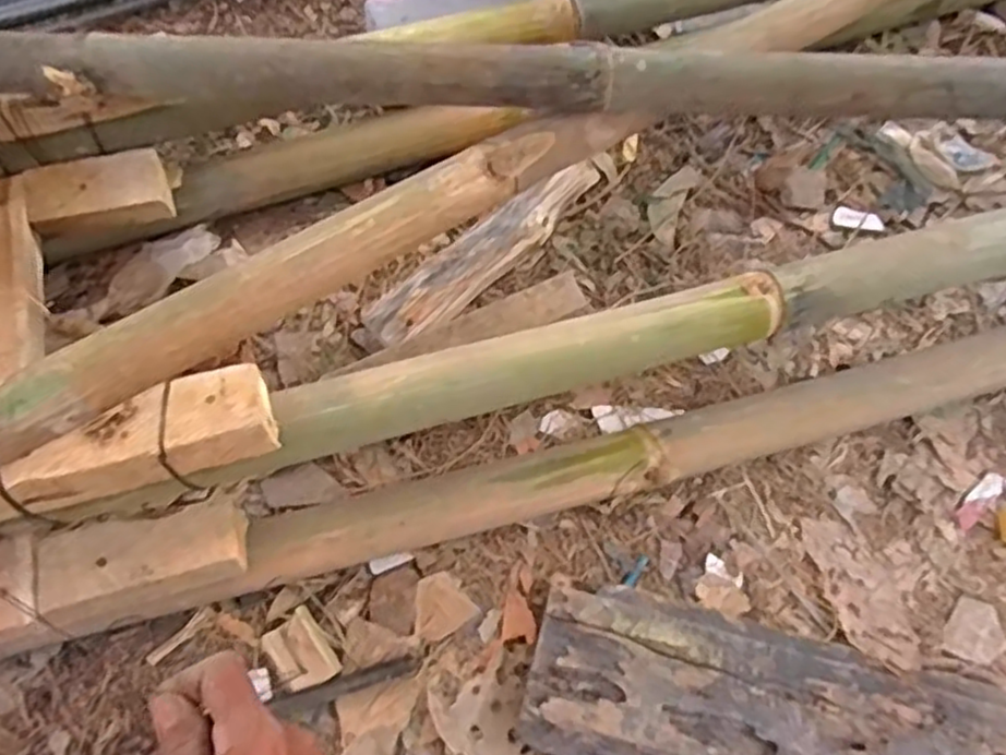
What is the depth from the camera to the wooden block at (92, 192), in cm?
70.4
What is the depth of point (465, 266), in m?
0.758
